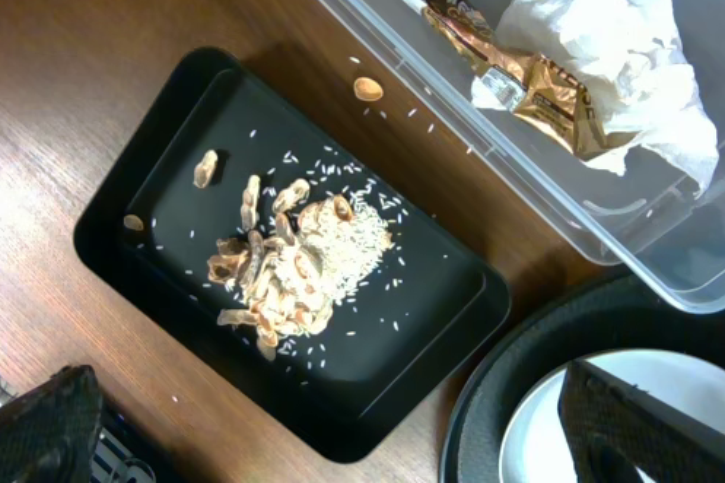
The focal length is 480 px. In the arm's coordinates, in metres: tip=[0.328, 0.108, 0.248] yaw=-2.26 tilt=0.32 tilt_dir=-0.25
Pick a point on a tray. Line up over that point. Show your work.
Tray: at (342, 402)
Where the gripper would land: (383, 208)
Error right in the picture ≈ -0.029 m
Error up in the picture ≈ -0.158 m
Picture right, in the arm's axes = (cos(yaw), sin(yaw)) = (cos(-2.26), sin(-2.26)) = (-0.636, -0.772)
Picture up, in the arm's axes = (-sin(yaw), cos(yaw)) = (0.772, -0.636)
Move = error right × picture right + error up × picture up = -0.029 × (-0.636, -0.772) + (-0.158) × (0.772, -0.636) = (-0.104, 0.123) m
Goal = tip + move = (0.328, 0.108) + (-0.104, 0.123) = (0.224, 0.231) m
Distance to move = √((-0.104)² + 0.123²) = 0.161 m
Already lined up (within 0.02 m)? 0.161 ≥ 0.02, so no
